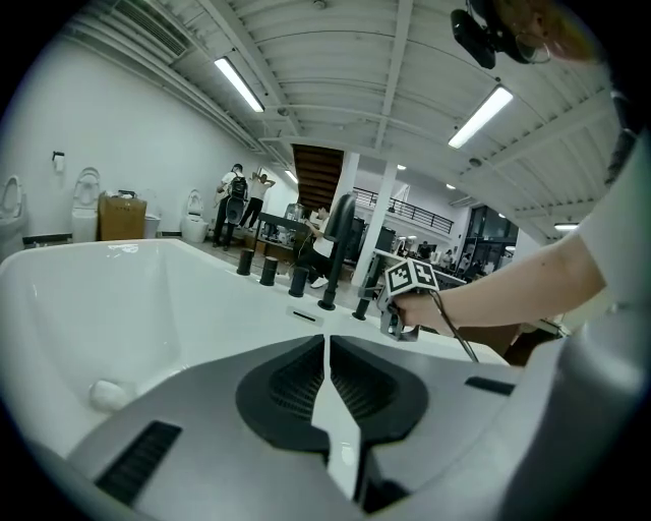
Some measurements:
**Give the depth of point x=347, y=293 relative to the camera.**
8.0 feet

**Straight-line distance, point x=314, y=204 to point x=321, y=126?**
8.0 feet

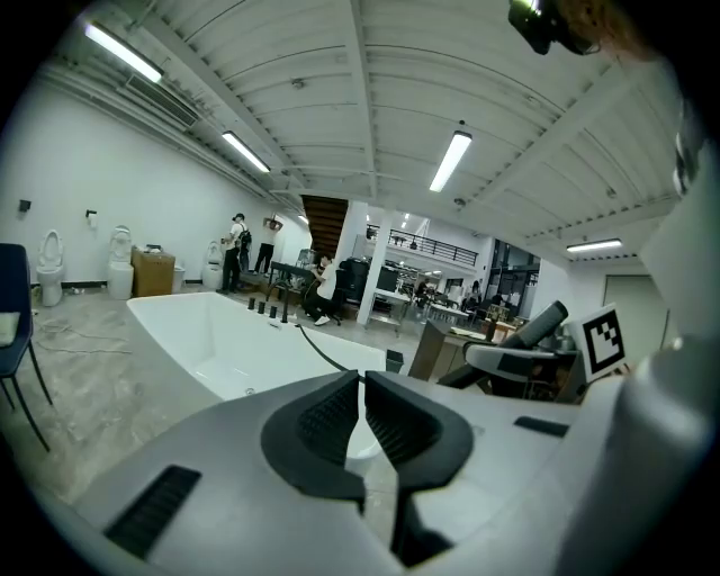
**Give the depth of point x=230, y=281 relative to the camera.**
11.2 feet

**Straight-line distance, point x=230, y=281 to point x=392, y=164?**
13.8 feet

